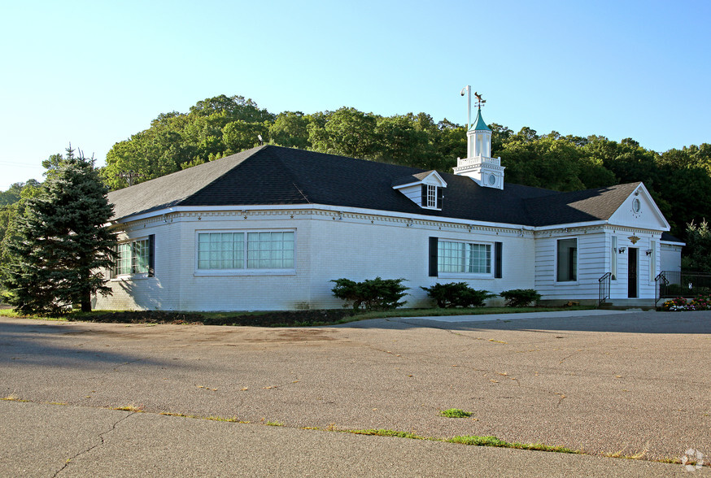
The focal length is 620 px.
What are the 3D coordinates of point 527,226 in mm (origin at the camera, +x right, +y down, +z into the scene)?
(7552, -553, 27219)

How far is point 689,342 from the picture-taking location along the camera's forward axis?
12125 mm

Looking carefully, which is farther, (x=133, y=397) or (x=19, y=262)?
(x=19, y=262)

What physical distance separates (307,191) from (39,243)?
9197 millimetres

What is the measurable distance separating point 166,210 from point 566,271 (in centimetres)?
1689

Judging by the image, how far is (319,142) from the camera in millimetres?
49156

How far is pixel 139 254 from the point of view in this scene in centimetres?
2356

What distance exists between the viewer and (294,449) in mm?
5246

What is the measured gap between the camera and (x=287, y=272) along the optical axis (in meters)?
21.0

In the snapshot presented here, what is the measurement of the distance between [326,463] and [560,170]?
169 ft

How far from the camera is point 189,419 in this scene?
623 cm

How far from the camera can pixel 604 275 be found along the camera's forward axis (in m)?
25.0

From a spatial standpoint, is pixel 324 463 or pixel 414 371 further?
pixel 414 371

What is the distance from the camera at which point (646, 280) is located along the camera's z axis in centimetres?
2683

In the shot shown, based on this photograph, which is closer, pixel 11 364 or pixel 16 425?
pixel 16 425

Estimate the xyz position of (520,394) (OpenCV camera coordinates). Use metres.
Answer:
(1.97, 1.86, 7.41)

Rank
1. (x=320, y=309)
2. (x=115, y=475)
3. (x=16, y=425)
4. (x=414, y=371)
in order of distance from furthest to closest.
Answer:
(x=320, y=309) > (x=414, y=371) > (x=16, y=425) > (x=115, y=475)

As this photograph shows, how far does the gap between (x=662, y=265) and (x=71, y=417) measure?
34.6 meters

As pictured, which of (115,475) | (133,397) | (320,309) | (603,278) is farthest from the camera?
(603,278)

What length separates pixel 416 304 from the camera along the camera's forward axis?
23.7 metres

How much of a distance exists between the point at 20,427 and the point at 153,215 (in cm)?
1723

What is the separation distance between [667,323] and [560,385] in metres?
10.5

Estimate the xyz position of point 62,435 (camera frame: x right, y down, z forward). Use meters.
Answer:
(-2.66, 1.78, 5.62)
